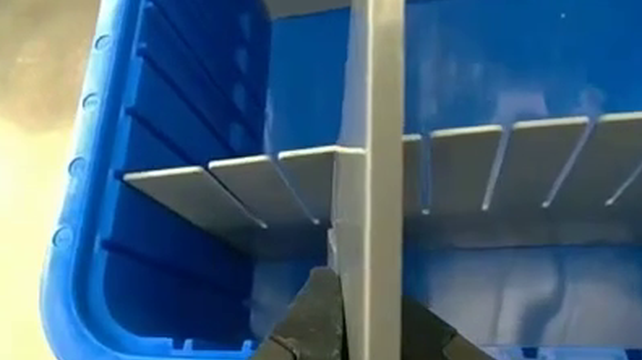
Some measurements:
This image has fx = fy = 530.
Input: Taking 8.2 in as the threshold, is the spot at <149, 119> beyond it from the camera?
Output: Yes.
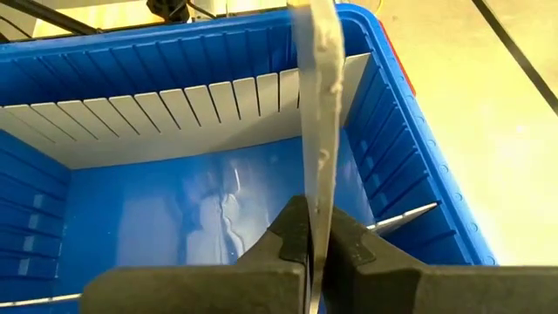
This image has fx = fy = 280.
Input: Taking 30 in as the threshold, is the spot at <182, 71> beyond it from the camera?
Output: No.
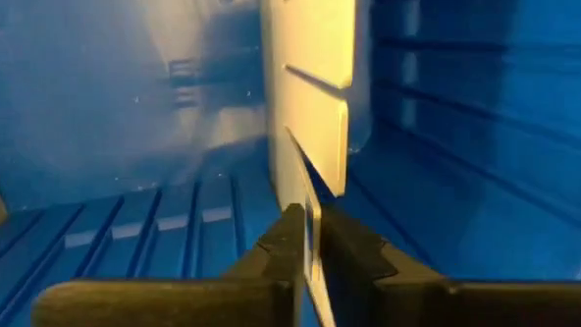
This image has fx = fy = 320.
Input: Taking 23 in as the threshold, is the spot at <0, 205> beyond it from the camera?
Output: No.
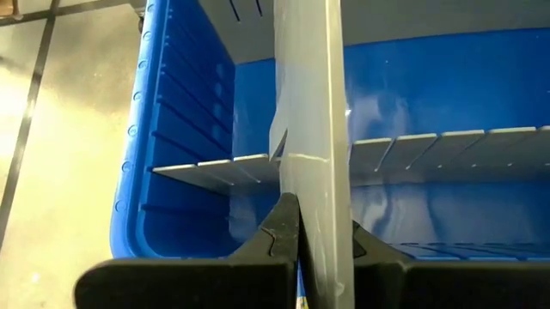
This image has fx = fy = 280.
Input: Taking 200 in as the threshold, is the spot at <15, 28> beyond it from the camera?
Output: No.
